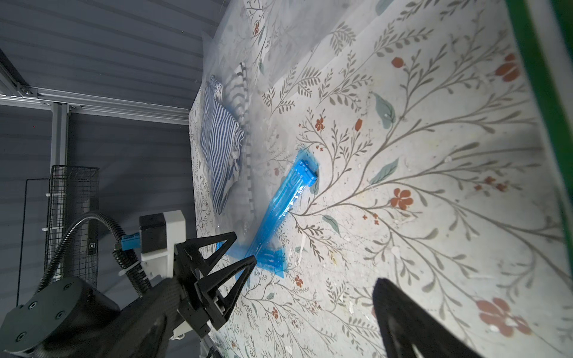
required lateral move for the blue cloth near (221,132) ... Left.
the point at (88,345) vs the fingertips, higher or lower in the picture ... Lower.
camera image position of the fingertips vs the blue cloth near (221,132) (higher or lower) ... Lower.
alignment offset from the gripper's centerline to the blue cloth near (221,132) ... Left 13.1 cm and down 3.5 cm.
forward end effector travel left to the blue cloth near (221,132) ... 39.1 cm.
